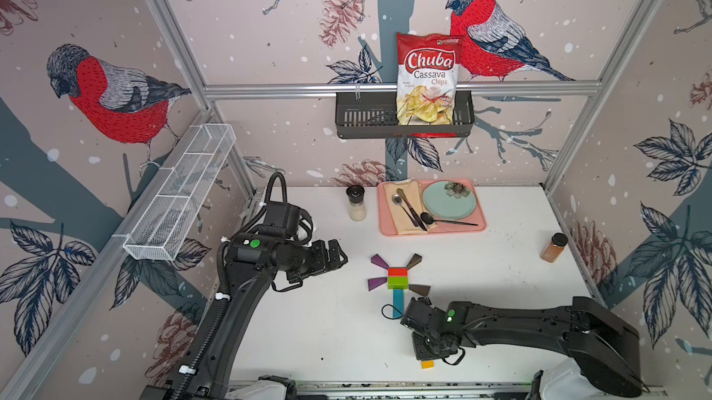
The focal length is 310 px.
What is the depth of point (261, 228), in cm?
57.0
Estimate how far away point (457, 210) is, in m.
1.14
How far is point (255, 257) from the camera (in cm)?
49.2
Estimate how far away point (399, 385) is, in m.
0.81
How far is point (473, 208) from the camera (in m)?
1.14
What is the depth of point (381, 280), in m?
0.96
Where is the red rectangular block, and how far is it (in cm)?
(392, 272), 96.6 cm
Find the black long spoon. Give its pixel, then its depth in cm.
(426, 217), 110.8 cm
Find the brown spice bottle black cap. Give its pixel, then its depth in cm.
(551, 253), 97.6 cm
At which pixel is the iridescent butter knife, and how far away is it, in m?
(421, 225), 1.106 m
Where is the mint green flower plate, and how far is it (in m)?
(441, 200), 1.174 m
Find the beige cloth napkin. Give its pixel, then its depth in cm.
(403, 224), 110.6 cm
